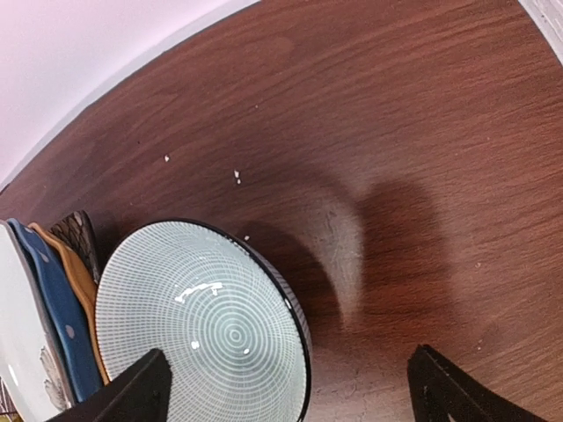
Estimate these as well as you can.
How far away from the viewer does the spot at pixel (325, 155) sit?
6.2 in.
Between the spot at pixel (390, 100) and the spot at pixel (216, 26), how far is it?
5.7 in.
camera to the spot at pixel (237, 150) distance pls
6.9 in.
